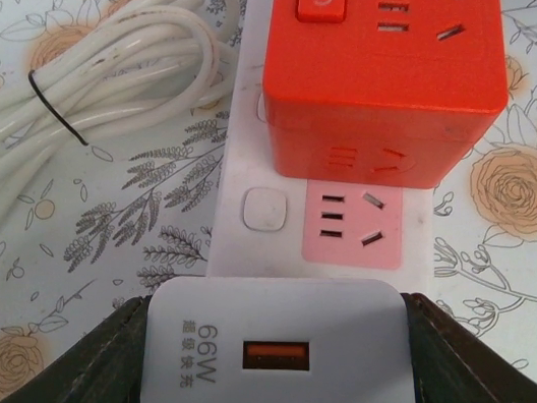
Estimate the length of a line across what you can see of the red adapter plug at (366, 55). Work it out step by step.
Physical size ≈ 5.8 cm
Edge pixels: (266, 53), (504, 58)
Apparent size = √((504 − 266)² + (58 − 53)²) = 238 px
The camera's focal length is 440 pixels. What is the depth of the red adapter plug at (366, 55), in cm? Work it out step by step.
Distance = focal length × physical size ÷ apparent size = 440 × 5.8 ÷ 238 = 10.7 cm
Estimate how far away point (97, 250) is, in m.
0.188
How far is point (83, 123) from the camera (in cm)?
18.4
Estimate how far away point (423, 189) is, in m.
0.156
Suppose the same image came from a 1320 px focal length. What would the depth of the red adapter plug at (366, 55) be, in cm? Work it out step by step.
Distance = focal length × physical size ÷ apparent size = 1320 × 5.8 ÷ 238 = 32.2 cm
